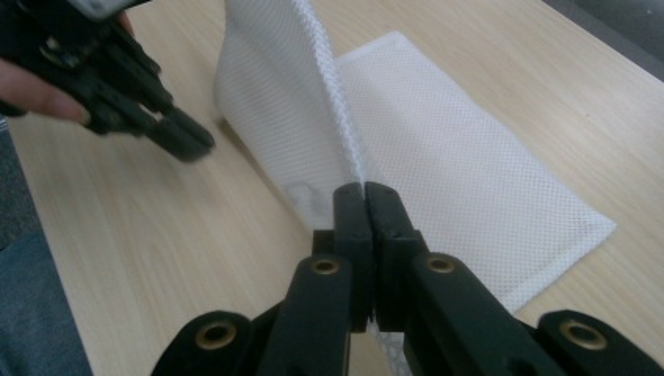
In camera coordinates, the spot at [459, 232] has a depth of 285 millimeters.
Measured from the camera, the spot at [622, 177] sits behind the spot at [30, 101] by 141 millimeters.
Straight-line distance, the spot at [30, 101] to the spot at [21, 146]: 168 millimeters.
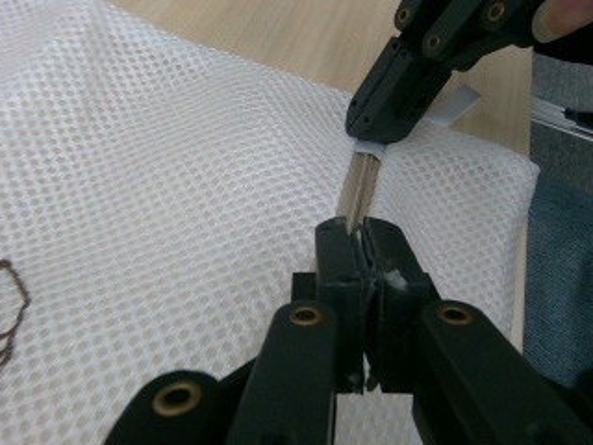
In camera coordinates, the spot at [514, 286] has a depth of 152 millimeters.
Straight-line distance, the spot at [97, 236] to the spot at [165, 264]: 26 millimeters.
